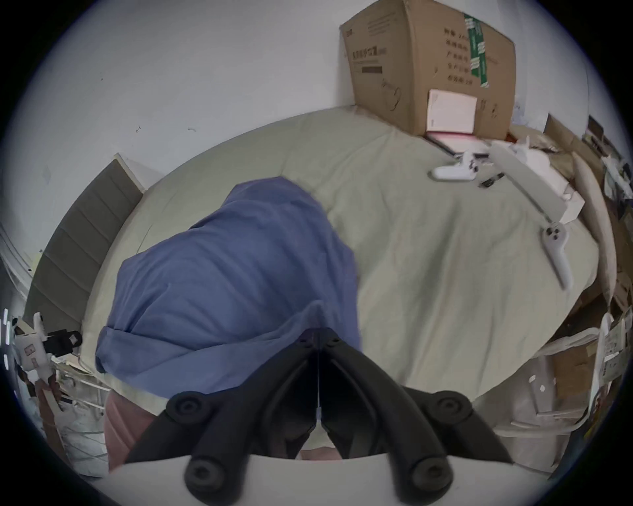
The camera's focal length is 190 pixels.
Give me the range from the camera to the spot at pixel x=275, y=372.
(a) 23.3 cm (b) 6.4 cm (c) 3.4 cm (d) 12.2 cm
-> b
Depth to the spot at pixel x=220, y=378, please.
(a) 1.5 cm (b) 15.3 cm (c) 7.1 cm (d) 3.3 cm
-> b
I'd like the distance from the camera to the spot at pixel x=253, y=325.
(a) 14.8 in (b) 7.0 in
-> b
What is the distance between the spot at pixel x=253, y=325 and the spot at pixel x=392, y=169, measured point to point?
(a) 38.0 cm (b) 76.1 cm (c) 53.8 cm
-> a
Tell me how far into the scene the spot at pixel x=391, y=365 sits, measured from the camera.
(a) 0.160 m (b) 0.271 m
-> a
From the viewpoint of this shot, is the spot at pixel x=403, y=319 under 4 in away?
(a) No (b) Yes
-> a
